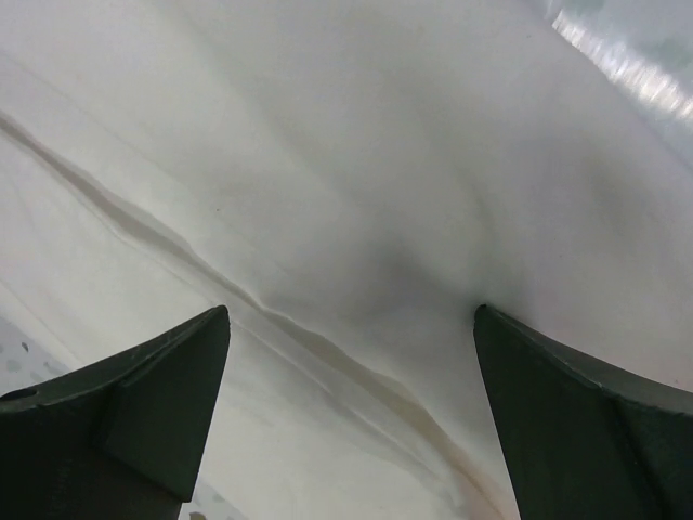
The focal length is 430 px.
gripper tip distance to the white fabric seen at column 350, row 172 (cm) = 5
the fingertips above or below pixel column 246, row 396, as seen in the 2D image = above
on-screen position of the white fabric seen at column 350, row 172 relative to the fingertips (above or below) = above
